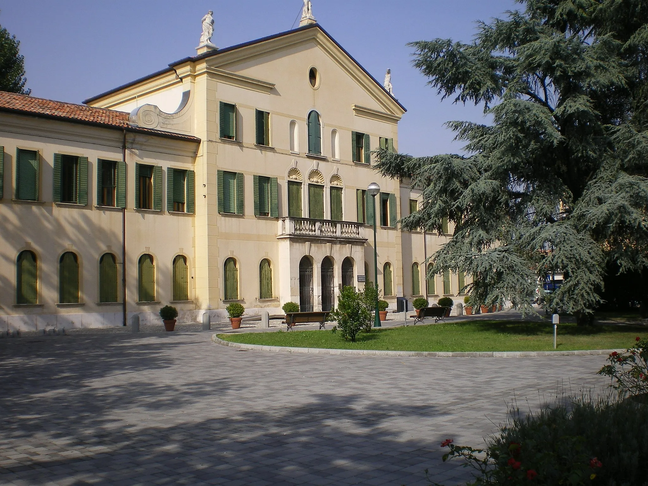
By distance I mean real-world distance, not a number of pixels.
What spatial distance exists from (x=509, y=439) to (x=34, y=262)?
24.6 metres

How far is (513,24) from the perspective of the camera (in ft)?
75.3

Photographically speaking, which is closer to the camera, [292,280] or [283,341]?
[283,341]

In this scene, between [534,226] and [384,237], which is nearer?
[534,226]

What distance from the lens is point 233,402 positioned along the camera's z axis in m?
9.39

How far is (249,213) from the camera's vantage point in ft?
108

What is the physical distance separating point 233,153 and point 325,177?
6.37 metres

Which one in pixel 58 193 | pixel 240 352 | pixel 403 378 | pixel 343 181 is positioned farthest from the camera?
pixel 343 181

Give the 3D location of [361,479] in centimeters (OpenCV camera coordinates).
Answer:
(32, 200, 556)

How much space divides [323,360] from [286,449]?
8.35 metres

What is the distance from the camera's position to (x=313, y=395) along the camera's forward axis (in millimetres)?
9930

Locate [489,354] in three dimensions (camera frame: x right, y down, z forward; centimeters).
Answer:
(387, 261, 1530)

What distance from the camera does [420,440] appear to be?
271 inches

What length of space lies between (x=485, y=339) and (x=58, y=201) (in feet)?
57.5

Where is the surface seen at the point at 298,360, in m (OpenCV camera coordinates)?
(-0.59, 2.67, 14.93)

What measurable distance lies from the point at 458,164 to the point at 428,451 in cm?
1672

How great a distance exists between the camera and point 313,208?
3600cm

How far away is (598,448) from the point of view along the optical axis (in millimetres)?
4332

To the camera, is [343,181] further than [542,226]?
Yes

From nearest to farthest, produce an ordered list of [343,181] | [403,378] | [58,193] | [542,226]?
1. [403,378]
2. [542,226]
3. [58,193]
4. [343,181]

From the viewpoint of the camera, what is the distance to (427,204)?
23125mm

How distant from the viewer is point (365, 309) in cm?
1883

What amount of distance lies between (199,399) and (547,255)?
13819 millimetres
